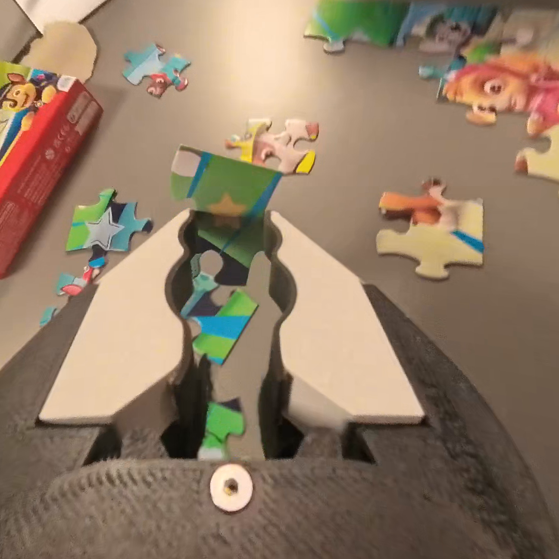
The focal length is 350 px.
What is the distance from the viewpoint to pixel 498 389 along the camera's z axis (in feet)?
0.69

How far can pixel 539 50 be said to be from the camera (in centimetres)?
25.5

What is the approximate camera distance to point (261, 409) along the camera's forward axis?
220 mm

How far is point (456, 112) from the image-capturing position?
253 millimetres

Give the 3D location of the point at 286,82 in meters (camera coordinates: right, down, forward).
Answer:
(0.003, -0.165, 0.278)

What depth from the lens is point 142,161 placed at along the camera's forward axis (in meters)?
0.28

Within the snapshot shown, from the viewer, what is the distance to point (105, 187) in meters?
0.28

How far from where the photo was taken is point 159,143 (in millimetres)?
279

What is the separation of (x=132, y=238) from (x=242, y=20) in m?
0.23

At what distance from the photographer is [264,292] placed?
0.781 ft

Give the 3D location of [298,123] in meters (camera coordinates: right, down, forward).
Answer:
(0.012, -0.123, 0.266)

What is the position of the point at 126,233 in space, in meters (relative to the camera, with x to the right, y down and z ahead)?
(-0.125, -0.038, 0.261)

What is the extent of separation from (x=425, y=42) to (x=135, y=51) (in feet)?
0.86

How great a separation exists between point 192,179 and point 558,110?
25.0cm

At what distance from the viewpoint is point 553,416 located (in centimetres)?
20.5
